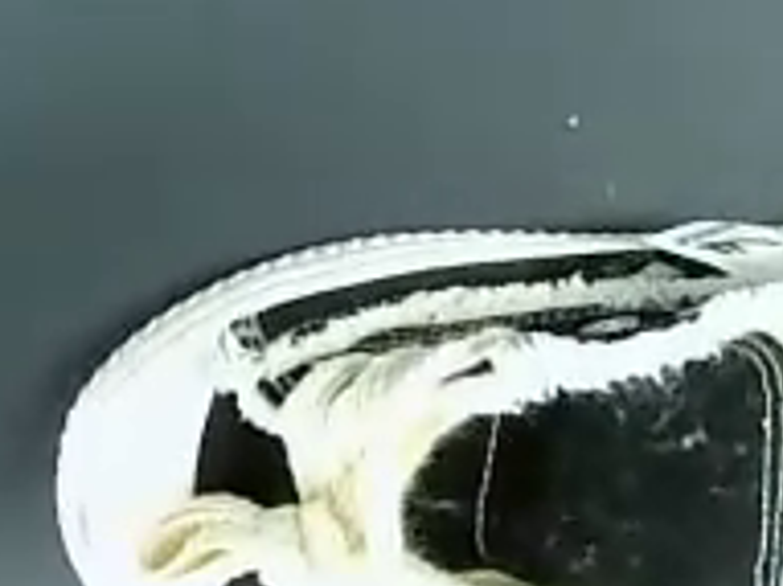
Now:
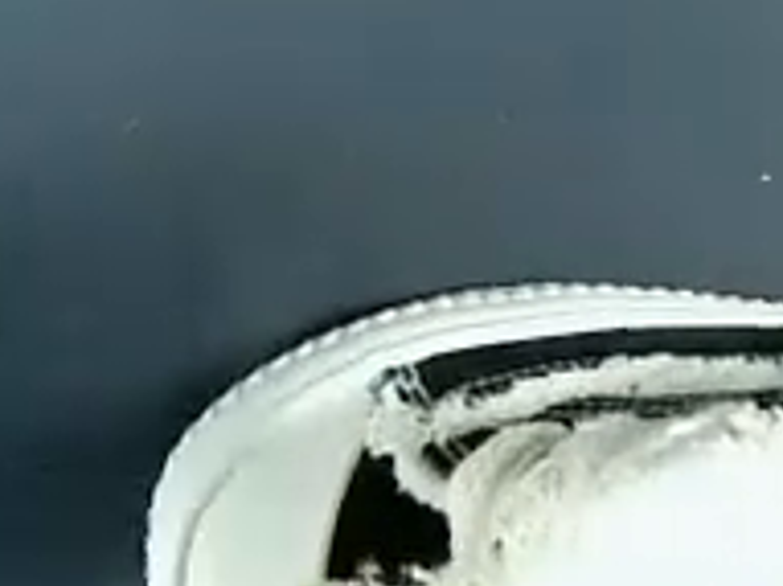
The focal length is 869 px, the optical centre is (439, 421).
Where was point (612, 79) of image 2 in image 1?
[446, 50]
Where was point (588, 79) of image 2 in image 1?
[423, 51]
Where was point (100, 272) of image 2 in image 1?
[0, 239]
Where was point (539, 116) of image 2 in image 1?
[378, 86]
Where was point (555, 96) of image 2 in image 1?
[393, 67]
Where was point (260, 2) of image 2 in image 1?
out of view
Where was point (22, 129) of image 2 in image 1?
out of view
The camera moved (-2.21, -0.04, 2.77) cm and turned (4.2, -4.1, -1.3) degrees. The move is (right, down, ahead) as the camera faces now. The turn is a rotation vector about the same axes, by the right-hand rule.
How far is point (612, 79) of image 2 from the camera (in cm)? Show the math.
Match in image 1: (446, 50)
Lens distortion: too large to triangulate
Estimated depth ≈ 19.5 cm
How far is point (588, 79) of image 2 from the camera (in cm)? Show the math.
Match in image 1: (423, 51)
Lens distortion: too large to triangulate
Estimated depth ≈ 19.5 cm
